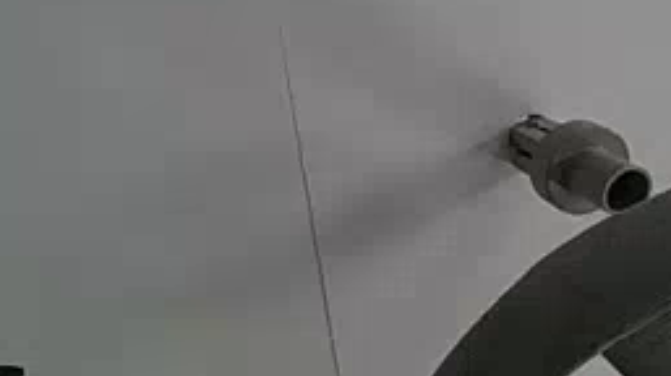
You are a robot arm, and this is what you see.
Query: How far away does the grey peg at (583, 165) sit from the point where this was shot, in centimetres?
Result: Looks like 38.3 centimetres.
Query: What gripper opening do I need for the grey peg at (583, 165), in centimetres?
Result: Looks like 6.6 centimetres.
